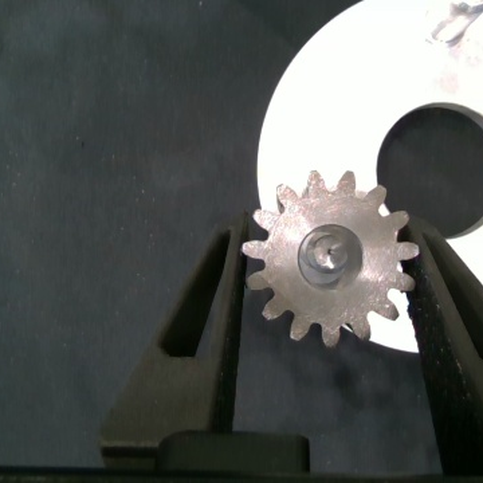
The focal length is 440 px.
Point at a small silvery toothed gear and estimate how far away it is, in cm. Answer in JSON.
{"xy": [332, 254], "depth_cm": 10.7}
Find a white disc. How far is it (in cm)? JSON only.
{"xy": [370, 71], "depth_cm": 16.2}
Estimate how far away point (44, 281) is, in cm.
16.7
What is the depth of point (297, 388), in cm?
17.4
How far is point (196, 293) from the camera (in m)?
0.094
